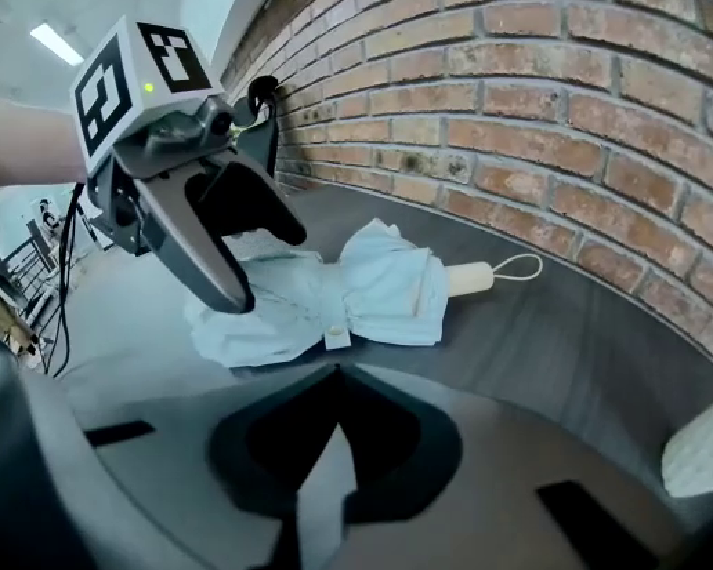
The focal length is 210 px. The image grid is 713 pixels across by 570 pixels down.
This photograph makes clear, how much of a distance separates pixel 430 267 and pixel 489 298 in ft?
0.37

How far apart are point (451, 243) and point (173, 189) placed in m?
0.34

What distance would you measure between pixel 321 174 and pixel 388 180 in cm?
29.9

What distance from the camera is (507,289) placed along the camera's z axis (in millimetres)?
233

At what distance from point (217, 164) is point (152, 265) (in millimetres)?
439

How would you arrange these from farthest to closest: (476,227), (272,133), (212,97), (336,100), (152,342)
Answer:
(272,133), (336,100), (476,227), (152,342), (212,97)

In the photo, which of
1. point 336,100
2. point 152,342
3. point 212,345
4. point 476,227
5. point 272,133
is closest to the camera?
point 212,345

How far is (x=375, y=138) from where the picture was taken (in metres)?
0.40

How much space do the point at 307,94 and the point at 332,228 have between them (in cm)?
48.3

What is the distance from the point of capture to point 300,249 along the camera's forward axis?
1.104 feet

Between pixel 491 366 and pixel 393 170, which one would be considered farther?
pixel 393 170

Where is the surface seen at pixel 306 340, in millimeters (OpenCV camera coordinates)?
(-41, 47, 170)

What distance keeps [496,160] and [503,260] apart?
0.15 m

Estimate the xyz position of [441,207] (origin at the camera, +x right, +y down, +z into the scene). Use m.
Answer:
(0.169, -0.149, 0.381)

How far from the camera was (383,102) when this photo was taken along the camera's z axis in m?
0.34

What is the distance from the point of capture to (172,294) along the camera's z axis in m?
0.28

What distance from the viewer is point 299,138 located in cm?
61.9

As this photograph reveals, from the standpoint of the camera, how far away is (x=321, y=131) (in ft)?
1.71

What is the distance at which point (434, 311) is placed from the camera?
17.0cm

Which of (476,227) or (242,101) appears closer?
(476,227)

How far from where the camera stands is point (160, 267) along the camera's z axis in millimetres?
349

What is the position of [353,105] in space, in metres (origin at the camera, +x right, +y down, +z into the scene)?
(-0.001, -0.422, 0.390)
